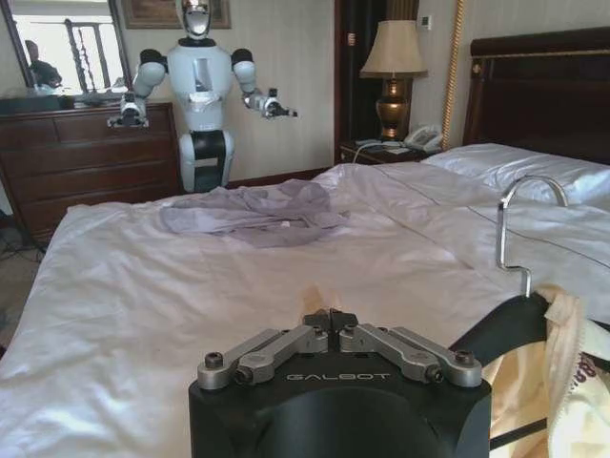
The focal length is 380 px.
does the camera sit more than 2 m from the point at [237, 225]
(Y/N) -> N.
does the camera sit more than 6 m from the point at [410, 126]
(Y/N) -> N.
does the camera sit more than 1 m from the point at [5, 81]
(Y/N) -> Y.
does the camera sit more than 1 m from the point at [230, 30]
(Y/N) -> Y.
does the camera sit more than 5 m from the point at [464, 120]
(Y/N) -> N.
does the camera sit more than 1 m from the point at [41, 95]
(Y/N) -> Y.
